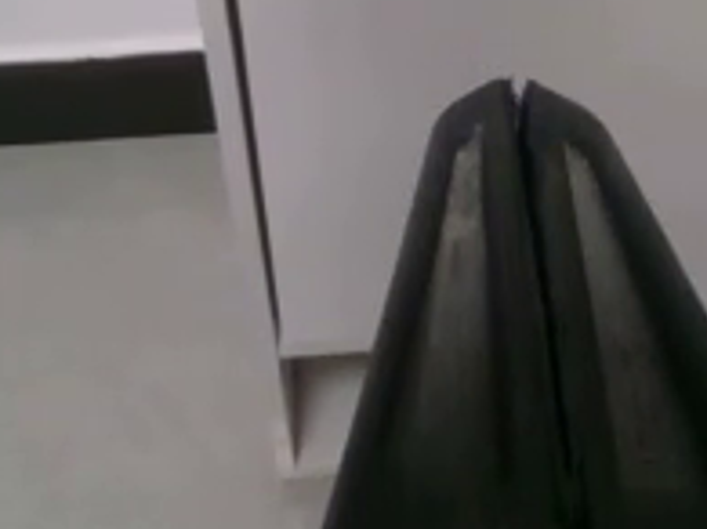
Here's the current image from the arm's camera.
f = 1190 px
Give the depth of the spot at pixel 237,429 relative to the camera. Use cm. No need to be exact.
about 55 cm
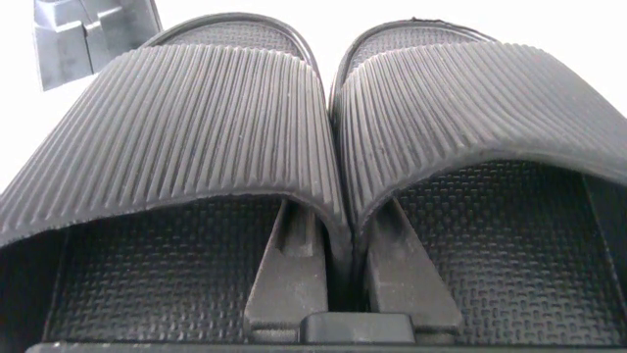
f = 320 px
Give the depth of the spot at pixel 424,213 relative to the camera. Use cm. No need to be exact.
about 10 cm
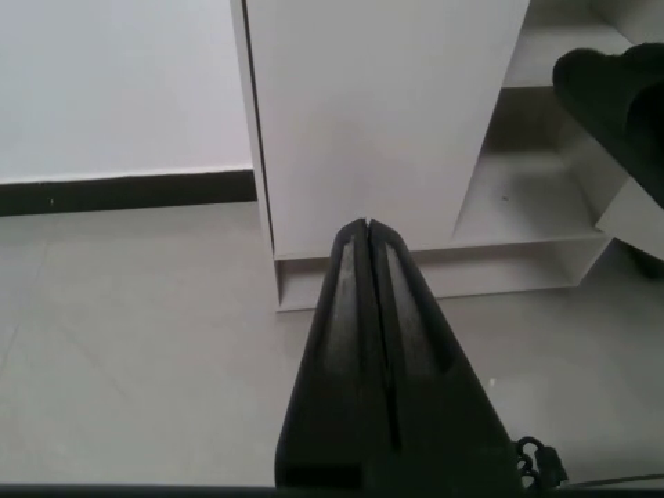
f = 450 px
Give the depth of the floor at 96,346 relative to the camera. Use cm. No need to be exact.
about 54 cm
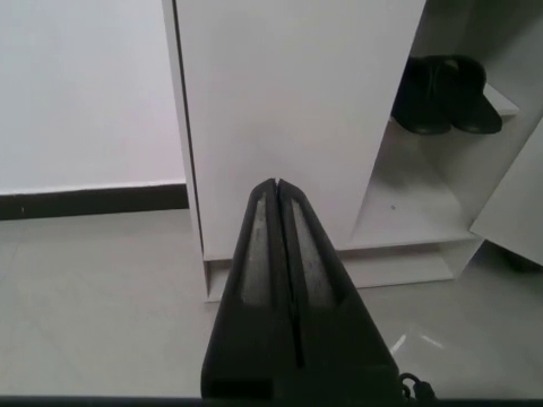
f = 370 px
Give the depth of the cabinet at 294,102 relative to the camera. Use cm. No need to be exact.
about 34 cm
